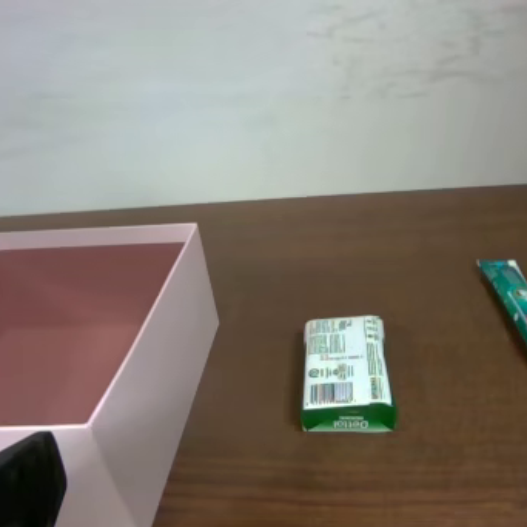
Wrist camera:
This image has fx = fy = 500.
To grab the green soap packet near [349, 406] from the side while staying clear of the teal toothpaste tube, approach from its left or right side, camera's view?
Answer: Left
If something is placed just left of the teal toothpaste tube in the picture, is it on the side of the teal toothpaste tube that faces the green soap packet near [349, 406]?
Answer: Yes
